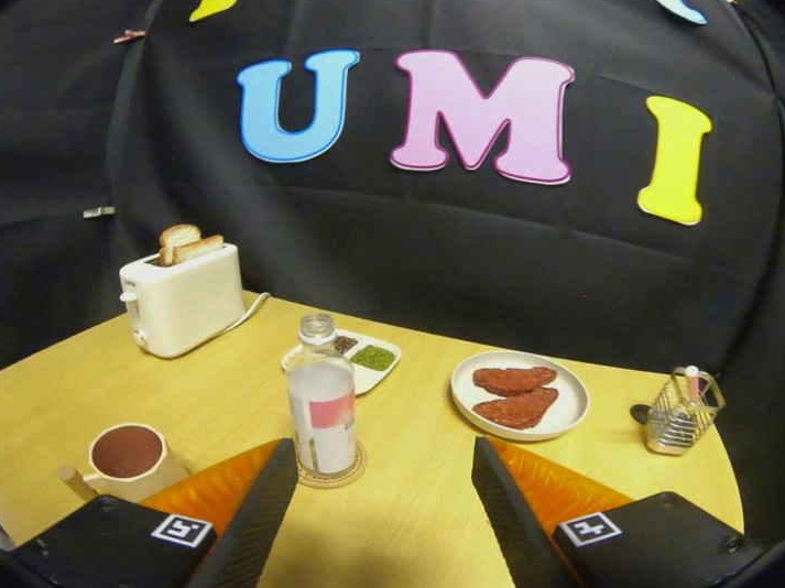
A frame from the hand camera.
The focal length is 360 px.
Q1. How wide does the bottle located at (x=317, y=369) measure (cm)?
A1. approximately 5.2 centimeters

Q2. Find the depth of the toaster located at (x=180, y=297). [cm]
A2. approximately 49.6 centimeters

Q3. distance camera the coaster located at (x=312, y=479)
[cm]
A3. approximately 29.3 centimeters

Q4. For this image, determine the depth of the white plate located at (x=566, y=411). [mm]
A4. approximately 403 millimeters

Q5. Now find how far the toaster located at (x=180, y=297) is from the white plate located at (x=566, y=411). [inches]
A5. approximately 23.1 inches

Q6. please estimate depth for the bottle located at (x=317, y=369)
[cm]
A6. approximately 26.3 centimeters

